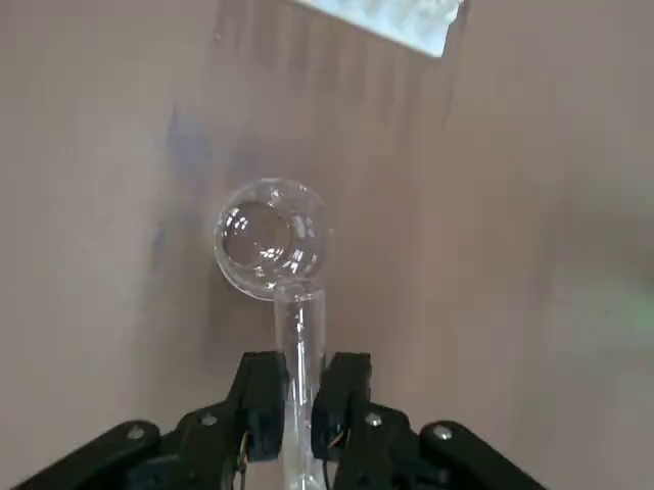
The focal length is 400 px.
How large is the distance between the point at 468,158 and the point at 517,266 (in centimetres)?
13.3

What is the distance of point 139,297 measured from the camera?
314mm

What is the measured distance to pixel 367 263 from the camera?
375 millimetres

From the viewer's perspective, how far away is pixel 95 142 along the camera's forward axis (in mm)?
297

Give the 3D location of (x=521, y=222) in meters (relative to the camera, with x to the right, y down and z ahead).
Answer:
(0.210, -0.030, 0.431)

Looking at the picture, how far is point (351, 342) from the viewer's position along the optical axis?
37.5 cm

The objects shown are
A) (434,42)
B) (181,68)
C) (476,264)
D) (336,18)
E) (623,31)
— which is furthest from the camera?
(623,31)

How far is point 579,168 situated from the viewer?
455mm

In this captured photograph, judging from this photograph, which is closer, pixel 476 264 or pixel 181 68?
pixel 181 68

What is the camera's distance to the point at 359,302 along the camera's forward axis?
14.76 inches

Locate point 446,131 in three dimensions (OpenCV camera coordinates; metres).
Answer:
(0.116, -0.118, 0.393)

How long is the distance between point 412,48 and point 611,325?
1.349ft

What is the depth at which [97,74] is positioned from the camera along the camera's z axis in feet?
0.97

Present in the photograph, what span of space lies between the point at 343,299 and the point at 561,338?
0.924ft

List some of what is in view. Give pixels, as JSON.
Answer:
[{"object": "thin glass test tube", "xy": [301, 342]}]

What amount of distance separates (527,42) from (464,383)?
37.2cm

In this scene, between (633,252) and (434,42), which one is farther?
(633,252)

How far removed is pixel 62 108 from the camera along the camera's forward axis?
28.9cm
